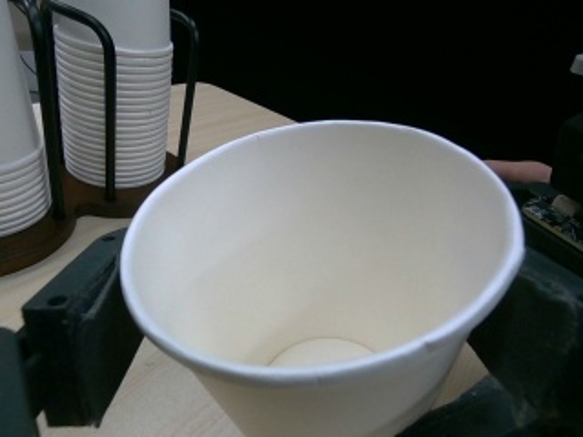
> Between point (538, 217) and point (57, 210), which is further from where the shot was taken?
point (57, 210)
> farther from camera: point (441, 397) or point (246, 386)?
point (441, 397)
> For point (39, 31) and point (467, 379), whose distance to the camera is larger?
point (467, 379)
> Give me the depth of point (66, 62). Report lengths in mm.
237 mm
> Find the distance between point (66, 62) and point (57, 210). Report lengths in mm.
92 mm
